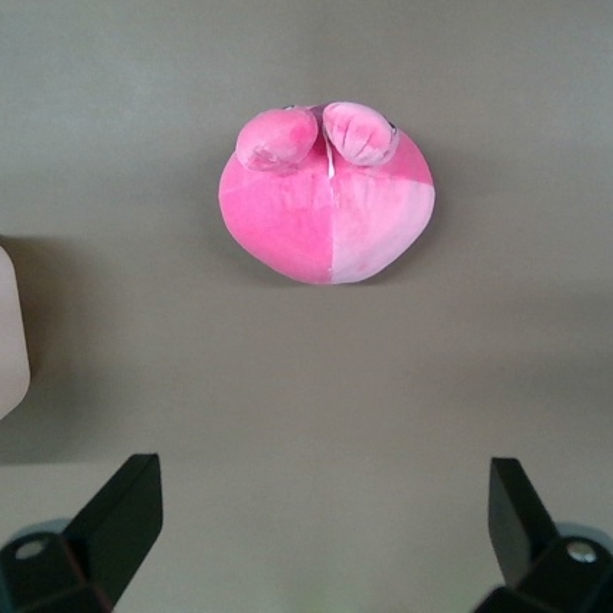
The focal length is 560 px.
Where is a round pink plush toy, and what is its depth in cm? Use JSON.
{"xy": [328, 193], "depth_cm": 41.6}
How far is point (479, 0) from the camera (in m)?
0.53
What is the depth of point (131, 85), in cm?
54.4
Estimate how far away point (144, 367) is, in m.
0.60
